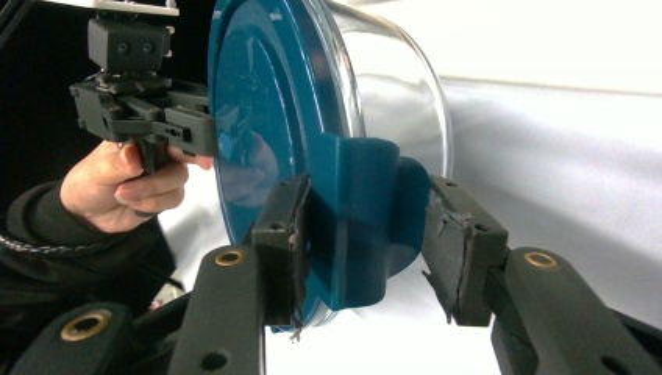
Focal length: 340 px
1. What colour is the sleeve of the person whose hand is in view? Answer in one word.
Black
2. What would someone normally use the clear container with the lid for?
It is normally used for storing food.
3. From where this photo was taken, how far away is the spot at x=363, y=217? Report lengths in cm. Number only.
9.1
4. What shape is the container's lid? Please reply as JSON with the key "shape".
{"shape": "round"}
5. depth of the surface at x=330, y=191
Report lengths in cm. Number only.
9.0
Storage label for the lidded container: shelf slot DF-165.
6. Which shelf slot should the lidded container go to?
Slot DF-165
